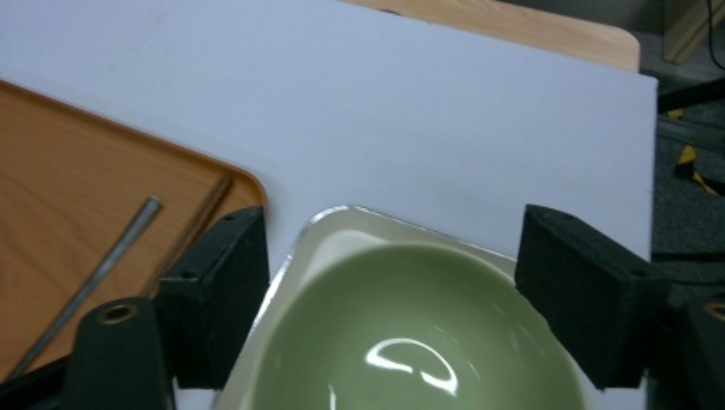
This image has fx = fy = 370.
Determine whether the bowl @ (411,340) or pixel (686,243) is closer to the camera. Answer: The bowl @ (411,340).
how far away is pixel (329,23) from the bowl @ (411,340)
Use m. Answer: Around 0.298 m, point to point.
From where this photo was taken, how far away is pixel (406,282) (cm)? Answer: Pixel (406,282) sits about 17.5 cm away.
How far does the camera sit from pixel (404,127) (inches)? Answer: It's 11.2 in away.
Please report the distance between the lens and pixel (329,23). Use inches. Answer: Pixel (329,23) sits about 13.9 in away.
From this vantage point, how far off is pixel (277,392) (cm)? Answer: Estimated at 15.0 cm.
